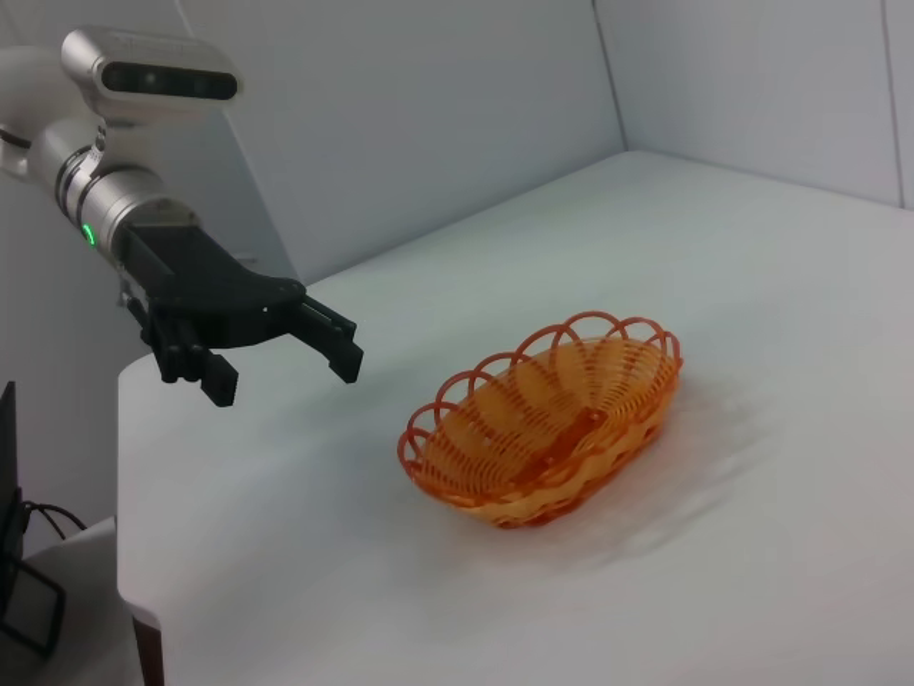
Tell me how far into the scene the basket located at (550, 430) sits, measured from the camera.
514 mm.
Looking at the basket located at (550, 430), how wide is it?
161 mm.
